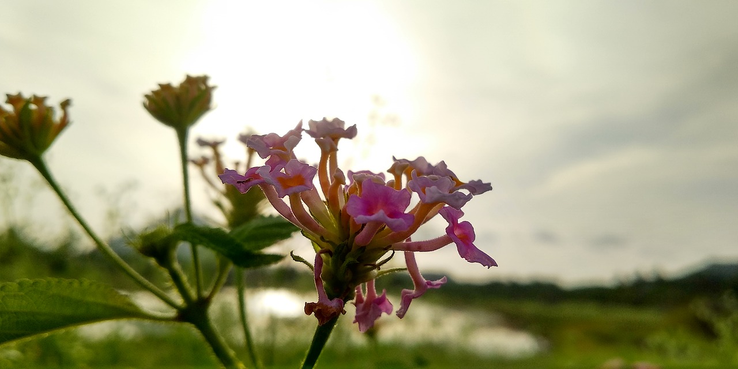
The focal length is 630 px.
When you look at this photo, can you tell me which of the two, the pink floret at pixel (381, 206) or the green stem at pixel (188, 206), is positioned farther away from the camera that took it?
1) the pink floret 2) the green stem
2) the green stem
Length of the straight line joining the green leaf at pixel (223, 245) and the green stem at pixel (188, 206)?
1) 0.019 meters 2) 0.041 meters
1) 0.019 meters
What distance separates the spot at (368, 260) from the camera?
1) 0.040 meters 2) 0.150 meters 3) 0.290 meters 4) 0.078 meters
4) 0.078 meters
Guess how far the flower stalk at pixel (97, 239) is from the lens.
1) 0.199 meters 2) 0.861 meters 3) 0.414 meters 4) 0.096 meters
4) 0.096 meters
Depth estimate for the green leaf at pixel (223, 245), please.
1) 0.044 meters 2) 0.085 meters
2) 0.085 meters
